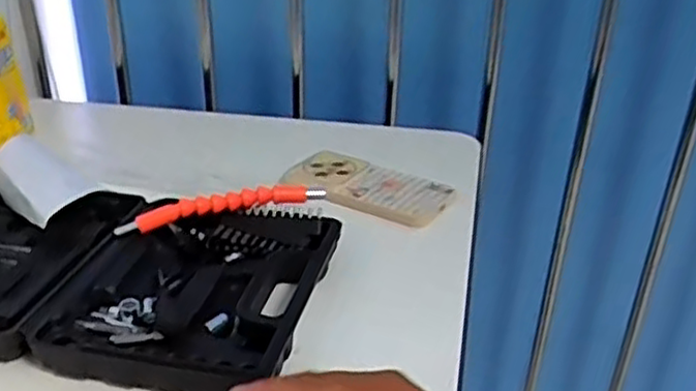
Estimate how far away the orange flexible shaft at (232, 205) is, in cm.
59.0
